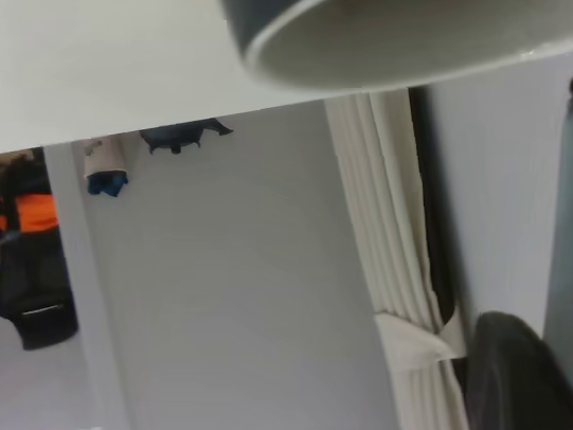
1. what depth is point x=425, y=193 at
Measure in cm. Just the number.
116.1
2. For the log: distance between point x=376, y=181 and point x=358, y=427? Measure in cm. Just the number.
62.9
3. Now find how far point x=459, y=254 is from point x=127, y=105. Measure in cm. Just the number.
75.3
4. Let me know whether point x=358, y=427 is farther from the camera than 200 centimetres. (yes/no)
no
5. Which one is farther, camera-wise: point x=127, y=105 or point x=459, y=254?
point x=459, y=254
